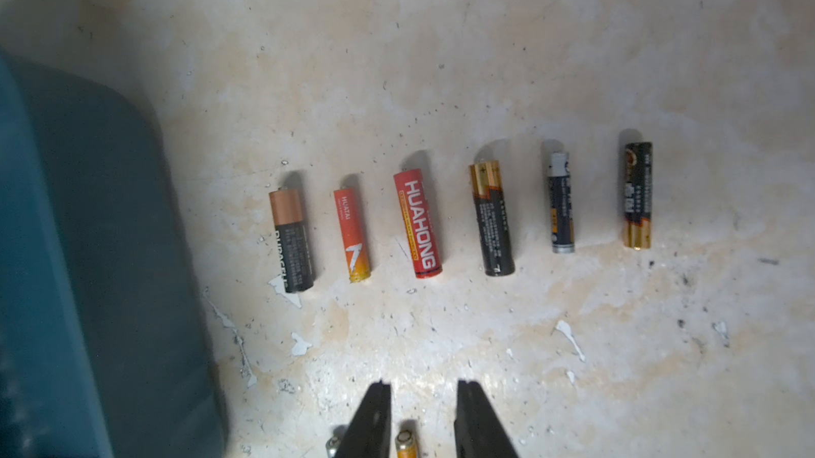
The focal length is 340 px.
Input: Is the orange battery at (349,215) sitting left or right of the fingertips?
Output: left
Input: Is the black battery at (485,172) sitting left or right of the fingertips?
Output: right
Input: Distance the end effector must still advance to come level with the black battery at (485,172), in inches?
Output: around 3.2 in
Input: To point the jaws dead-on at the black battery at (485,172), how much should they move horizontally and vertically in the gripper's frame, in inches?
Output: 1.1 in to the right / 1.3 in up
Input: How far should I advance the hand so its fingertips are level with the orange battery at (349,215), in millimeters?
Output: around 85 mm
